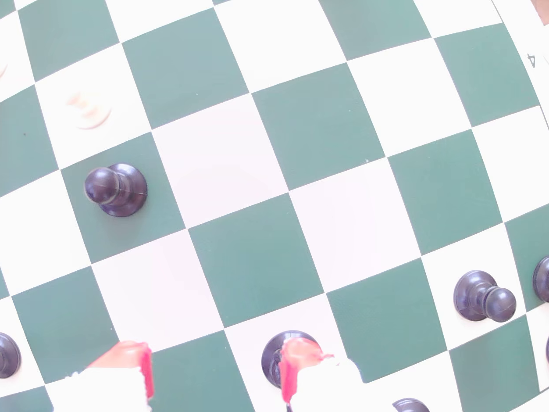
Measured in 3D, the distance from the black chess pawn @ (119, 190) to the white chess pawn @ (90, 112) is 3.7 cm.
